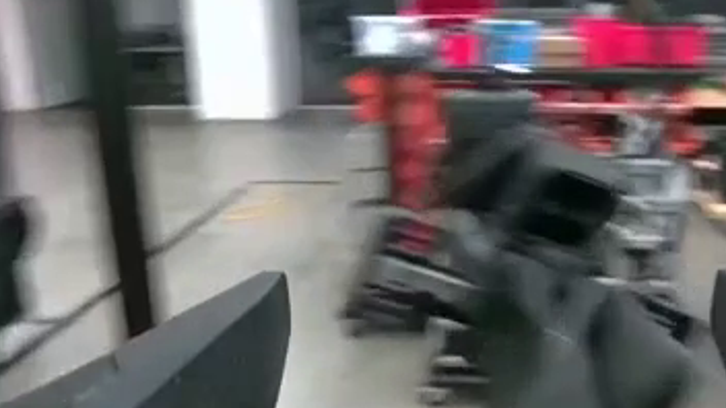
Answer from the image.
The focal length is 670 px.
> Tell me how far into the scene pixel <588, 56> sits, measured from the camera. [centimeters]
233.7 cm, roughly.
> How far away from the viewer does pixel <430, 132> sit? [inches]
That's 112.6 in.
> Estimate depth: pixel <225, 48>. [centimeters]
It's roughly 617.1 cm from the lens.
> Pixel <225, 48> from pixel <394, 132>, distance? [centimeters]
About 365.3 cm, straight-line.
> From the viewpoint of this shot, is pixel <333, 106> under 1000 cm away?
yes
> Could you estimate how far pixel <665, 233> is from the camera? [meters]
Close to 2.386 m.
